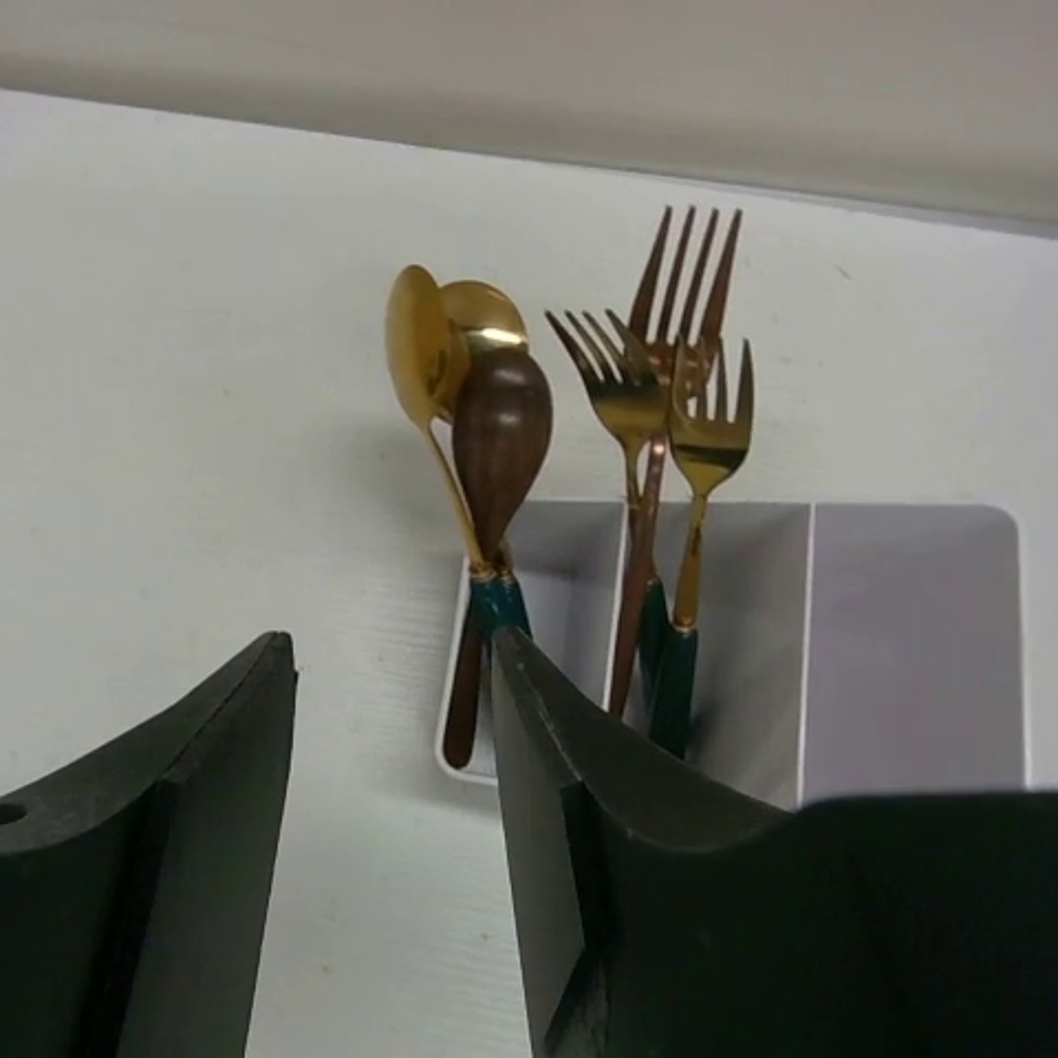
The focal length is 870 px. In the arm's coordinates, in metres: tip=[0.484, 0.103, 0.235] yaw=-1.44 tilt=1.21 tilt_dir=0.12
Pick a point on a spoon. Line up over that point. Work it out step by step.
Spoon: pixel (415, 325)
Spot straight below the gripper: (405, 756)
Gap right in the picture ≈ 0.004 m
Gap up in the picture ≈ 0.118 m
Picture right, in the arm's axes = (cos(yaw), sin(yaw)) = (cos(-1.44), sin(-1.44)) = (0.130, -0.991)
Picture up, in the arm's axes = (-sin(yaw), cos(yaw)) = (0.991, 0.130)
Move = gap right × picture right + gap up × picture up = 0.004 × (0.130, -0.991) + 0.118 × (0.991, 0.130) = (0.117, 0.011) m
Target = tip + move = (0.484, 0.103) + (0.117, 0.011) = (0.601, 0.114) m
Length of the move = √(0.117² + 0.011²) = 0.118 m
Lined up before moving (within 0.02 m)? 0.118 ≥ 0.02, so no
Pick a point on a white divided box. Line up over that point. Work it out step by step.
White divided box: pixel (856, 622)
Spot straight below the gripper: (405, 756)
Gap right in the picture ≈ 0.174 m
Gap up in the picture ≈ 0.046 m
Picture right, in the arm's axes = (cos(yaw), sin(yaw)) = (cos(-1.44), sin(-1.44)) = (0.130, -0.991)
Picture up, in the arm's axes = (-sin(yaw), cos(yaw)) = (0.991, 0.130)
Move = gap right × picture right + gap up × picture up = 0.174 × (0.130, -0.991) + 0.046 × (0.991, 0.130) = (0.068, -0.166) m
Target = tip + move = (0.484, 0.103) + (0.068, -0.166) = (0.552, -0.063) m
Length of the move = √(0.068² + (-0.166)²) = 0.179 m
Lined up before moving (within 0.02 m)? 0.179 ≥ 0.02, so no
